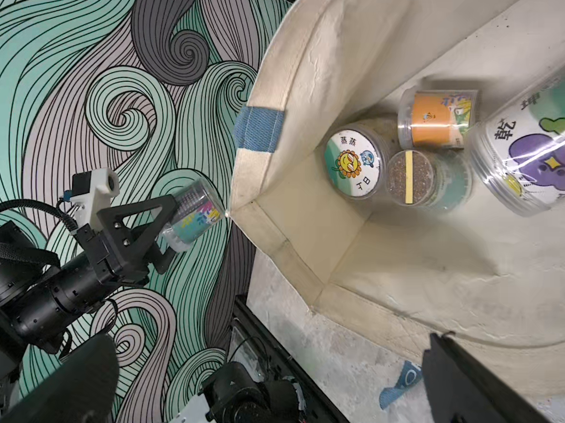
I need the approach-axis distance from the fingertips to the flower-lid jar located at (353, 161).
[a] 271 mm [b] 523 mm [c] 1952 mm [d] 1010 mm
a
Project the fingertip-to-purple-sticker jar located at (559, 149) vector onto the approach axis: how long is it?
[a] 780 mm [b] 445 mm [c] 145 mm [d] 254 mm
c
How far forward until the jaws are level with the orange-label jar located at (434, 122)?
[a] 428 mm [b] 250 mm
b
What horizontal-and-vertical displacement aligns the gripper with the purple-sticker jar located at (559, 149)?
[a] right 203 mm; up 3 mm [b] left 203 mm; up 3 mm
a
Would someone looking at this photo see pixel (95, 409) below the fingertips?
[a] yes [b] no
a
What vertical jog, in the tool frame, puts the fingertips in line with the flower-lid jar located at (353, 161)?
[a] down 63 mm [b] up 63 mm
a
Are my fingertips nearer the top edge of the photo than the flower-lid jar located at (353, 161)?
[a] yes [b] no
b
